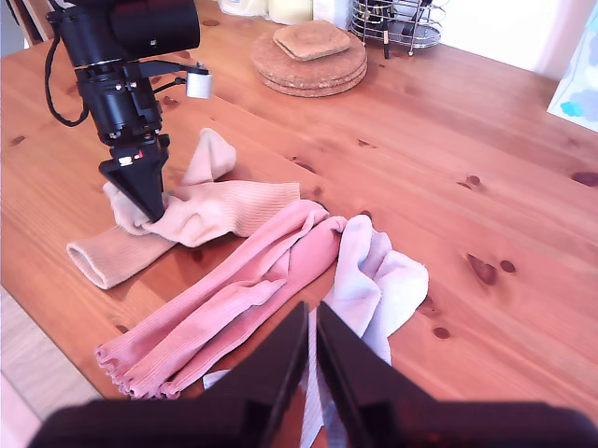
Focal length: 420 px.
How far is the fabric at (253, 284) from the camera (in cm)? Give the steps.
Actual span ≈ 24.3 cm
Edges: (119, 385), (342, 218)
Span in pixels = √((342 - 119)² + (385 - 218)²) = 279 px
Distance = focal length × actual span / span in pixels = 420 × 24.3 / 279 = 36.6 cm
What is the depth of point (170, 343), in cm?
33.9
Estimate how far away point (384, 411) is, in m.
0.06
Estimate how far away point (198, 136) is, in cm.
56.9
